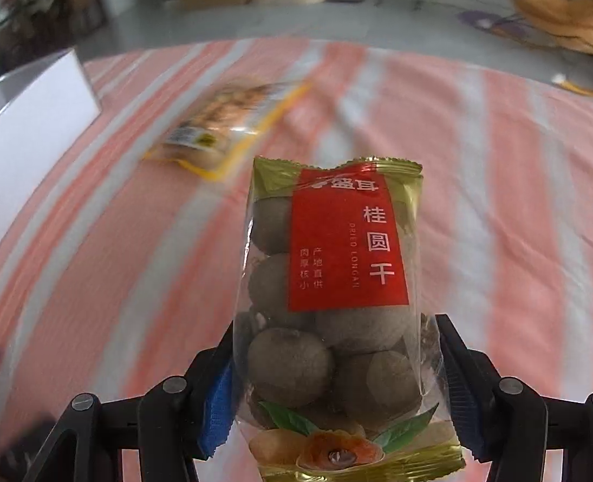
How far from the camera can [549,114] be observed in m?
0.254

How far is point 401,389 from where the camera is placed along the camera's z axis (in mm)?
70

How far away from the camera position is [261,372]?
0.078 meters

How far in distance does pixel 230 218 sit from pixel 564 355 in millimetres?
229

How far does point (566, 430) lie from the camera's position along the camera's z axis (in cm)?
5.1

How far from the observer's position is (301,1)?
6.347ft

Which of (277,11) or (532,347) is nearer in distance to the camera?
(532,347)

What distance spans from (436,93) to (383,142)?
0.099 metres

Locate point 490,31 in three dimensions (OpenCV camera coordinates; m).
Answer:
(1.047, -1.187, 1.371)

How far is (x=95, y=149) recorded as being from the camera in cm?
30.8

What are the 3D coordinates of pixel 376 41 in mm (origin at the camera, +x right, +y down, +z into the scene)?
(382, -1022, 1460)

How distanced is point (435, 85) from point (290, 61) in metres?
0.164

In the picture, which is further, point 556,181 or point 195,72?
point 195,72

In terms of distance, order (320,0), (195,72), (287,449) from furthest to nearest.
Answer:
(320,0)
(195,72)
(287,449)

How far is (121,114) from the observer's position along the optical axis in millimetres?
341

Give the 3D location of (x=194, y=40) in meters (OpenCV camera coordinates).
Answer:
(-0.689, -1.250, 1.783)

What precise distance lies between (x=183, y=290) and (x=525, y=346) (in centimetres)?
20.2

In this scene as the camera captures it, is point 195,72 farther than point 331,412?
Yes

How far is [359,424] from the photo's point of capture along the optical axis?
0.070m

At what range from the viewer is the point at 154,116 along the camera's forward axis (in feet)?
1.051

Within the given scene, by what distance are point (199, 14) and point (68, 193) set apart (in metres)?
2.606

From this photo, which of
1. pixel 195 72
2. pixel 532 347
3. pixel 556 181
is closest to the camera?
pixel 532 347

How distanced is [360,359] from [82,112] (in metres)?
0.418
